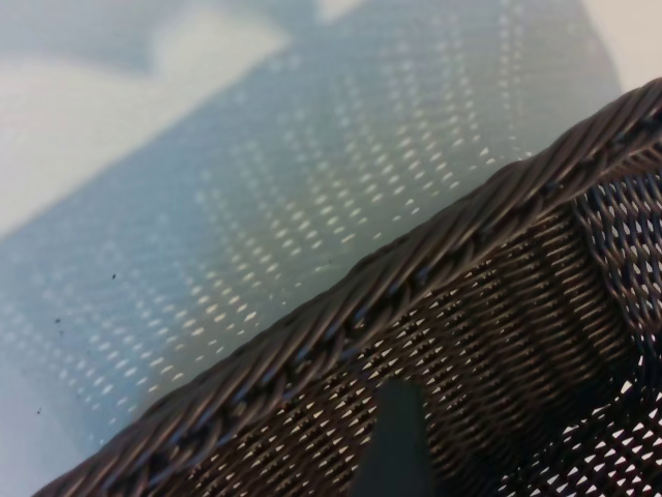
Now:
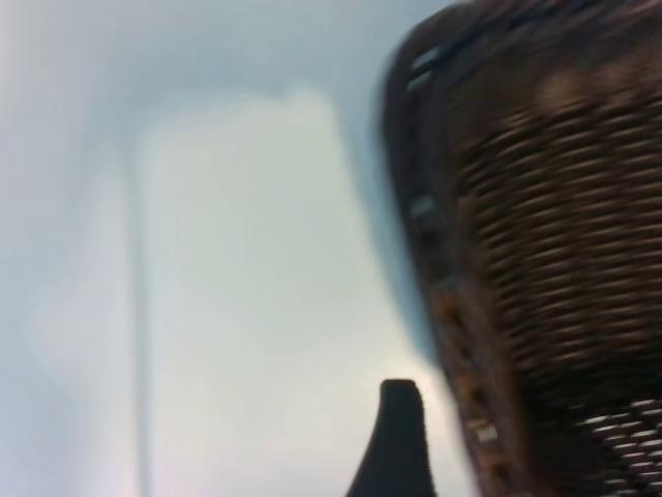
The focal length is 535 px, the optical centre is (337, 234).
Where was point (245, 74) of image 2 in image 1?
out of view
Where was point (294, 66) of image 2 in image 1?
out of view
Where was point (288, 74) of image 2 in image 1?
out of view
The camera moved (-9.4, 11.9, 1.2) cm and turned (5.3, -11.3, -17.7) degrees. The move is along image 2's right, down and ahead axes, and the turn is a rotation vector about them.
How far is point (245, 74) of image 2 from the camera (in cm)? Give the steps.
In image 1: out of view, so can't triangulate
Depth by eye ≈ 17.2 cm
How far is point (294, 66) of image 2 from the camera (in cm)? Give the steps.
In image 1: out of view, so can't triangulate
Depth by eye ≈ 17.2 cm
